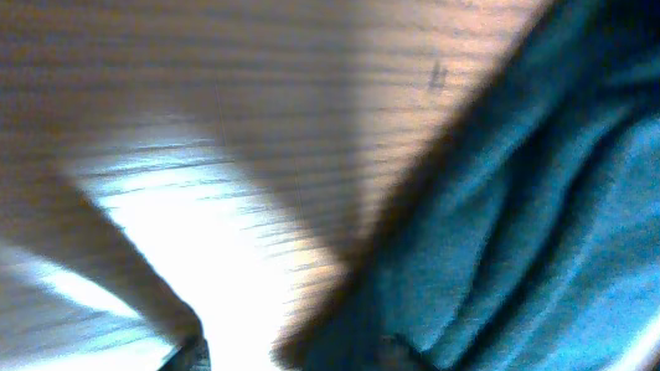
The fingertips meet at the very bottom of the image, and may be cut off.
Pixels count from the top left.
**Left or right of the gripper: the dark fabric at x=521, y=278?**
Right

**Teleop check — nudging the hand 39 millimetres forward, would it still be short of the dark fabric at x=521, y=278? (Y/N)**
N

